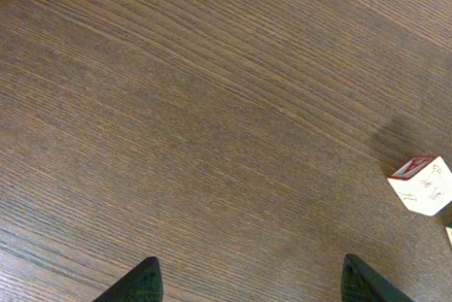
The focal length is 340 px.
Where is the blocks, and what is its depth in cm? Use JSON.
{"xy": [425, 185], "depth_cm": 22.8}
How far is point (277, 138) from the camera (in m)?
0.247
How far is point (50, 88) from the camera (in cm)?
23.0
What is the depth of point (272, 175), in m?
0.247
